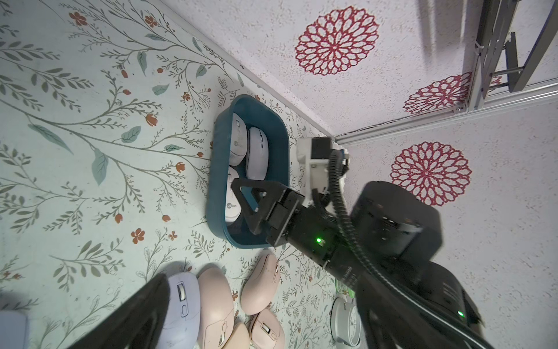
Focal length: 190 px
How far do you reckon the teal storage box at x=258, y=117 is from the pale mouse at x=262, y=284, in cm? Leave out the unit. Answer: 30.7
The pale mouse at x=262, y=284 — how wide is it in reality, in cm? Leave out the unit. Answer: 5.7
